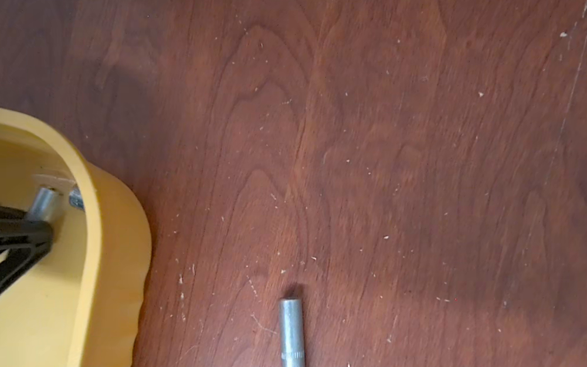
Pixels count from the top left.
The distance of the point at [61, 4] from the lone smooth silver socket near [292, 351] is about 228 millimetres.
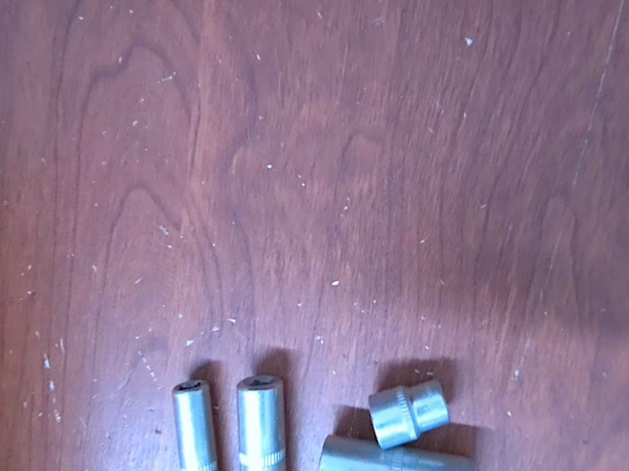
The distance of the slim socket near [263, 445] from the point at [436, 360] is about 59 millimetres.
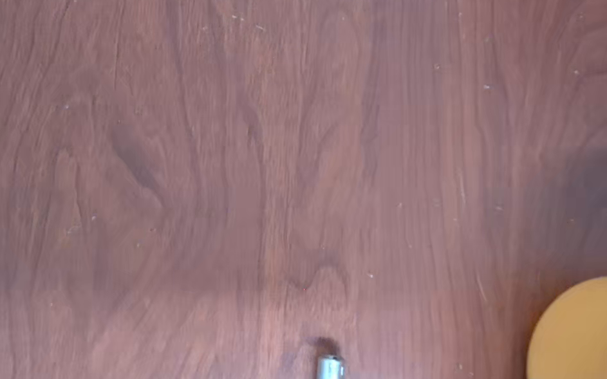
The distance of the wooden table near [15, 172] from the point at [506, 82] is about 234 millimetres.
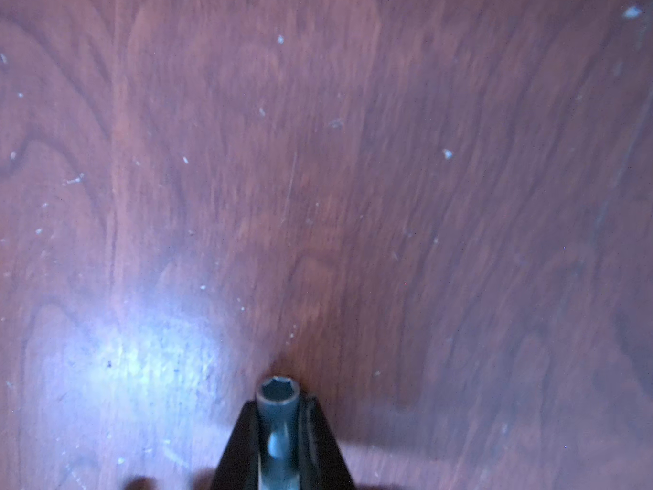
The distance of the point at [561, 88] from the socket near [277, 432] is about 105 millimetres.
